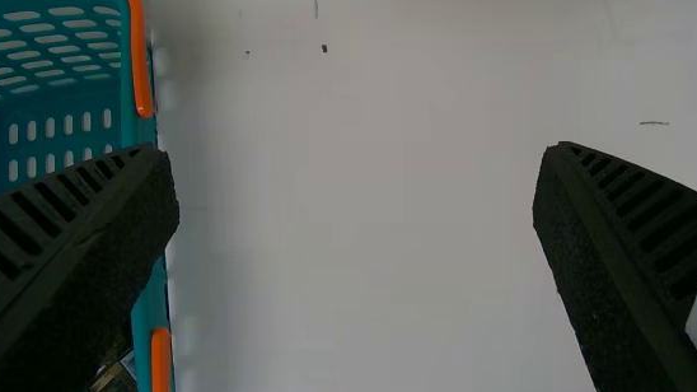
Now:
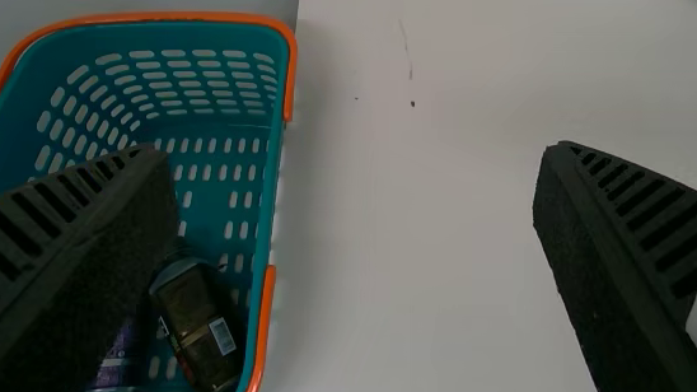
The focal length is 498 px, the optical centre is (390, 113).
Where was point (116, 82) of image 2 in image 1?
out of view
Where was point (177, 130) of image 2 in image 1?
[35, 110]
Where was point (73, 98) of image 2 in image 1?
out of view
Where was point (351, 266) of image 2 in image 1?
[274, 280]
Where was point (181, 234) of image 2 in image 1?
hidden
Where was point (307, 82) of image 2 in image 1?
[175, 37]
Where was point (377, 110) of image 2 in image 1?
[276, 63]
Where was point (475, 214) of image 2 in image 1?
[421, 185]
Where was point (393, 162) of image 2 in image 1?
[308, 133]
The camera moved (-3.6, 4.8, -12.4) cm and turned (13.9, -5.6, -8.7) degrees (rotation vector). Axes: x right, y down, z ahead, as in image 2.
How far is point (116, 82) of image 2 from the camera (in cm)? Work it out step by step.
In image 1: out of view, so can't triangulate
Depth ≈ 56.3 cm
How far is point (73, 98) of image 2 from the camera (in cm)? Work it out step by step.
In image 1: out of view, so can't triangulate
Depth ≈ 51.9 cm
